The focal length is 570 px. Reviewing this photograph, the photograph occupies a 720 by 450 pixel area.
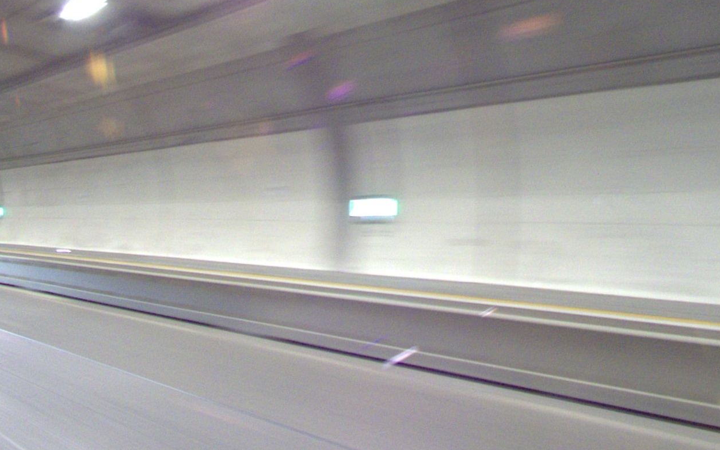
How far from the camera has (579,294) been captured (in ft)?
29.0

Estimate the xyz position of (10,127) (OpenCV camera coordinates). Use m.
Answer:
(-12.54, -3.40, 19.86)

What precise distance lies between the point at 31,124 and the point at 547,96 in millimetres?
17275

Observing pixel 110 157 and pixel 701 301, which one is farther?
pixel 110 157

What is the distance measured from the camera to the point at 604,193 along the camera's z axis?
8.87 metres

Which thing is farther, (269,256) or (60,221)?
(60,221)

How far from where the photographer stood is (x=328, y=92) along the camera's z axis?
11399mm

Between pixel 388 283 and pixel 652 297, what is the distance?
4343mm

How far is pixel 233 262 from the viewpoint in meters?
13.8

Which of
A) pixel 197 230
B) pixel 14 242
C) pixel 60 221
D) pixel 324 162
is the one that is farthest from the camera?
pixel 14 242

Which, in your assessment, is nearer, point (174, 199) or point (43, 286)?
point (43, 286)

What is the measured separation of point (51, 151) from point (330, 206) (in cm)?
1246

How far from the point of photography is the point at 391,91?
34.7 feet

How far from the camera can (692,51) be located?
772 cm

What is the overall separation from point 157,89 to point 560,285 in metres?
10.5

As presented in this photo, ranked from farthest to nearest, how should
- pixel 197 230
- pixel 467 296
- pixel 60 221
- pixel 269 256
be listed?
1. pixel 60 221
2. pixel 197 230
3. pixel 269 256
4. pixel 467 296

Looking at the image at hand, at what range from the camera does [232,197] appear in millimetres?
14131

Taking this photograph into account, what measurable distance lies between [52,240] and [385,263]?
1454 centimetres

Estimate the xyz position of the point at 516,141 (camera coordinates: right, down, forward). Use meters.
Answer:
(2.58, -1.34, 9.58)

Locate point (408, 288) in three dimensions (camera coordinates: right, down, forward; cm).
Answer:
(84, 106, 1009)

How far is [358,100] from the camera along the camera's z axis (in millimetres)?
11073

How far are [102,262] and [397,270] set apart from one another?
9.40m

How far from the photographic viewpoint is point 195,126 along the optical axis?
14.3 m
